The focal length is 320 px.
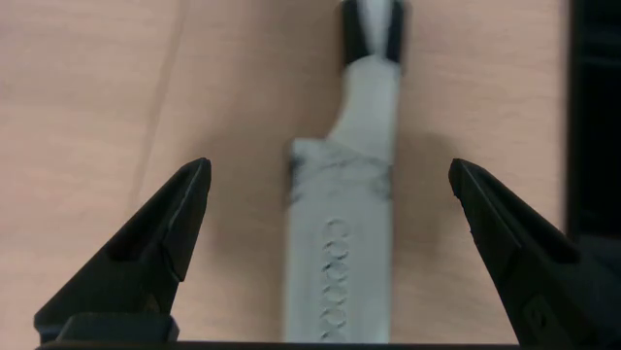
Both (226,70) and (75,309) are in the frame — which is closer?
(75,309)

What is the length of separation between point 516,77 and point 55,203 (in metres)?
0.231

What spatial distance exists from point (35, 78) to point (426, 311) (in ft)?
0.715

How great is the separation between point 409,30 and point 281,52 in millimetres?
66

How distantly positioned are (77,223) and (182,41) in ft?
0.329

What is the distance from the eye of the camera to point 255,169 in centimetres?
15.0

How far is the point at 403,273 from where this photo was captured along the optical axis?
0.476 ft

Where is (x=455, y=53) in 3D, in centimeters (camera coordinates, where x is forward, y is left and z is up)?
(15.8, -7.4, 5.9)

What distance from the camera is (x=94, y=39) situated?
0.158 m

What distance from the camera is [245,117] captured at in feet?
0.501

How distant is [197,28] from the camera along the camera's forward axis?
15.9cm

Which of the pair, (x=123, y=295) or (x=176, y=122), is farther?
(x=176, y=122)

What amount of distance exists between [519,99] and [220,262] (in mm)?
164

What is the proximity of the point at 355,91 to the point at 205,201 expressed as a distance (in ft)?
0.277

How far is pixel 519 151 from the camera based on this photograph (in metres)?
0.152

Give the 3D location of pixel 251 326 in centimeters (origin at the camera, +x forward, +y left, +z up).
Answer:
(14.1, 2.5, -6.9)

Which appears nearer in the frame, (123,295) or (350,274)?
(123,295)

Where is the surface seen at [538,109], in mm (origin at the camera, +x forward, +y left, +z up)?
(155, -113, 31)

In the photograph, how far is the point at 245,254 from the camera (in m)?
0.145

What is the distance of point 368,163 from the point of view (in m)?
0.146

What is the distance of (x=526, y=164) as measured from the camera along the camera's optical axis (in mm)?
152
